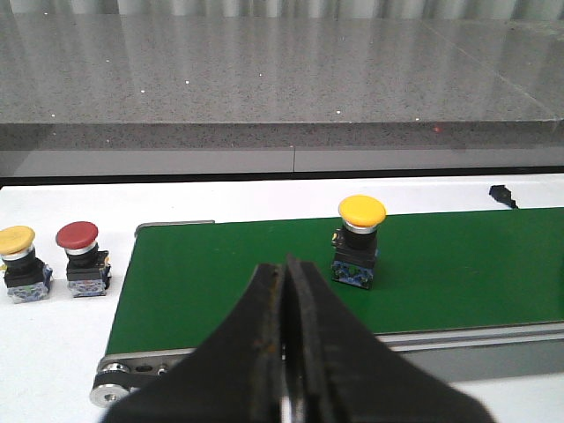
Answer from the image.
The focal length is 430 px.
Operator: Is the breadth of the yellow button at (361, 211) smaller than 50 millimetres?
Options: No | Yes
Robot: Yes
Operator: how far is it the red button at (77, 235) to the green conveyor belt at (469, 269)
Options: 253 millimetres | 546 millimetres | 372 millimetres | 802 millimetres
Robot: 372 millimetres
